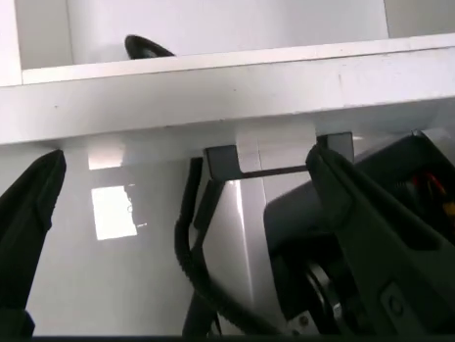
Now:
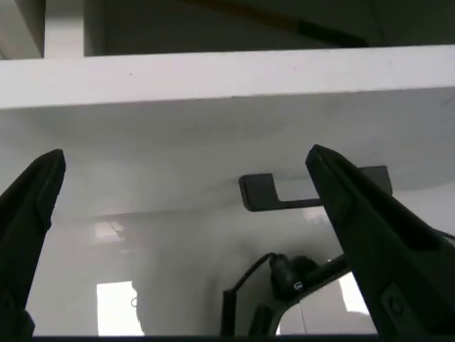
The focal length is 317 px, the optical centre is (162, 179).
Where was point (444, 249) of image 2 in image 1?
on the gripper
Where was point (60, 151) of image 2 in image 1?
on the gripper
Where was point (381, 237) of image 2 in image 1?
on the gripper
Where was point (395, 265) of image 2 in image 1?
on the gripper
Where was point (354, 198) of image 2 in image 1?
on the gripper
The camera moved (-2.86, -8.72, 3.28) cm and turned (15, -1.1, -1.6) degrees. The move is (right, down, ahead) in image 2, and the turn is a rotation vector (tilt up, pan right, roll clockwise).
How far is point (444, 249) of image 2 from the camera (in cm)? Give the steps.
Match in image 1: it moves with the camera, so can't triangulate
Estimated depth ≈ 7.8 cm
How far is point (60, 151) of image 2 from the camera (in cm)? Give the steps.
Match in image 1: it moves with the camera, so can't triangulate
Estimated depth ≈ 12.3 cm
